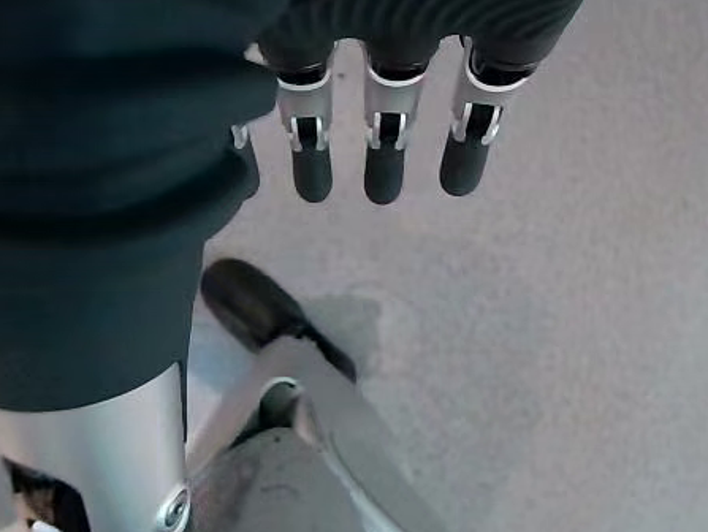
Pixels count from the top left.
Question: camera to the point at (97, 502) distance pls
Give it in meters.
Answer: 0.088

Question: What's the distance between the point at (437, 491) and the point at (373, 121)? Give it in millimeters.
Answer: 444

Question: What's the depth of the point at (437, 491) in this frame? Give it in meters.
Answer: 0.509

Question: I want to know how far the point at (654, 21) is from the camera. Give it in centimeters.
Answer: 61.0

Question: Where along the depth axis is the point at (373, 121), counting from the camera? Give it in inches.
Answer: 7.0

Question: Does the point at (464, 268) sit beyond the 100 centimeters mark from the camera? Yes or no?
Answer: no

